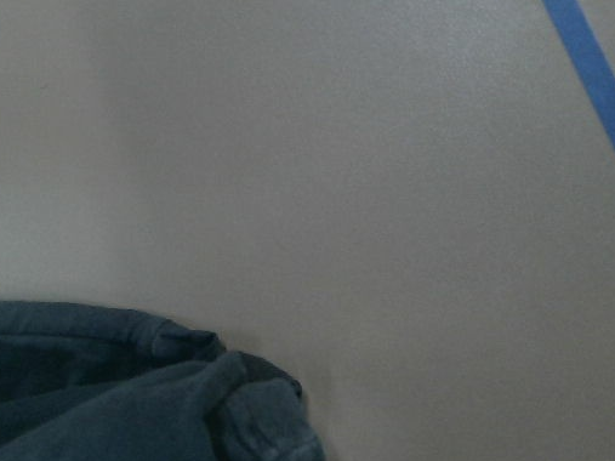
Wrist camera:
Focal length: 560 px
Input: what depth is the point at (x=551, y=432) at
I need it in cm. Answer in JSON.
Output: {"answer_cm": 19.1}
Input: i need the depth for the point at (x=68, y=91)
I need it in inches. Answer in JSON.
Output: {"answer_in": 10.3}
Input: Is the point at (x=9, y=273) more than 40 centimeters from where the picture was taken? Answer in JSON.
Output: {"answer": false}
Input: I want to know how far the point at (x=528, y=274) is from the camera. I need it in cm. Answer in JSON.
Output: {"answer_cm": 19.7}
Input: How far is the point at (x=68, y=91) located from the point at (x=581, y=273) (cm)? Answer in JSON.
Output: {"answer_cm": 23.2}
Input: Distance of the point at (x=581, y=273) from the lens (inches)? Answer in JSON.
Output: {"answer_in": 7.6}
